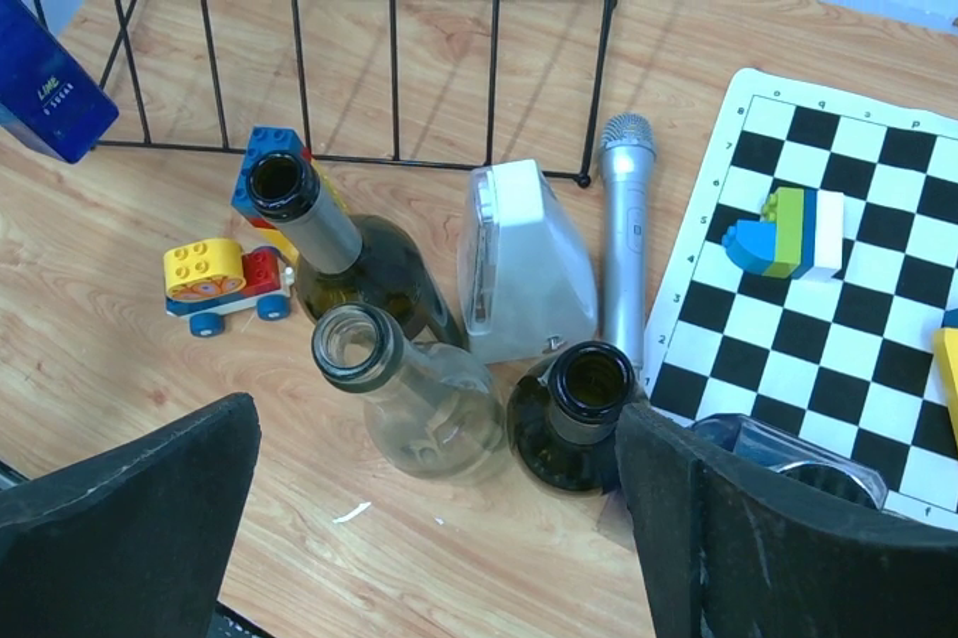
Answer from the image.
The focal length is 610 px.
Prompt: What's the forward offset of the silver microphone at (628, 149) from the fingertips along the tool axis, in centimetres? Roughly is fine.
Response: Estimated 35 cm.

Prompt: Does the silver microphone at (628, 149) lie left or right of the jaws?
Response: The answer is right.

